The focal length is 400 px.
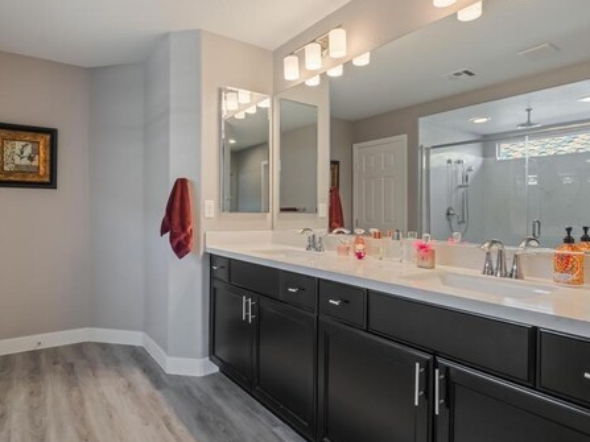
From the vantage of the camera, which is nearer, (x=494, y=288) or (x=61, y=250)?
(x=494, y=288)

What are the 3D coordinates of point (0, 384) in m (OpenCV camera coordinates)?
(-1.92, 1.06, 2.54)

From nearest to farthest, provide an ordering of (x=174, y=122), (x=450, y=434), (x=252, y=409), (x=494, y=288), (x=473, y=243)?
(x=450, y=434)
(x=494, y=288)
(x=473, y=243)
(x=252, y=409)
(x=174, y=122)

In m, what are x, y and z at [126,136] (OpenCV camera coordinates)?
(-1.47, -0.73, 3.40)

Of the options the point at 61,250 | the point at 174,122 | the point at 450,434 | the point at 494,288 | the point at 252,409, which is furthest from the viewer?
the point at 61,250

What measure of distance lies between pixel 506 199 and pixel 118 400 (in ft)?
7.75

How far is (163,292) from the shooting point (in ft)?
9.68

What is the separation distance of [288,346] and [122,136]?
241 cm

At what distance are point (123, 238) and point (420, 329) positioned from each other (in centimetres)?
277

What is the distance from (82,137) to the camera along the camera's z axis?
11.1 ft

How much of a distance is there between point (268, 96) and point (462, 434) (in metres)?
2.52

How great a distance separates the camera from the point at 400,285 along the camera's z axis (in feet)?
4.78

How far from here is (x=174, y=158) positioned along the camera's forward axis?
9.22 ft

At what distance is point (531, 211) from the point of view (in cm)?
169

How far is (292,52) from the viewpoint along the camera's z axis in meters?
2.93

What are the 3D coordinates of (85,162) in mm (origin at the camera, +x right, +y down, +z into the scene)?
(-1827, -506, 3393)

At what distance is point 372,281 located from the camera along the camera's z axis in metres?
1.57

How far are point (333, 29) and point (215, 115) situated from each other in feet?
3.21

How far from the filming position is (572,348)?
1.06 m

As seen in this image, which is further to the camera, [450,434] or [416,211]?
[416,211]

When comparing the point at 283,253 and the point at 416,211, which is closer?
the point at 416,211

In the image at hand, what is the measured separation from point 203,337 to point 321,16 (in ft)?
7.58

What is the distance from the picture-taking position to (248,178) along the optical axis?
2.99m
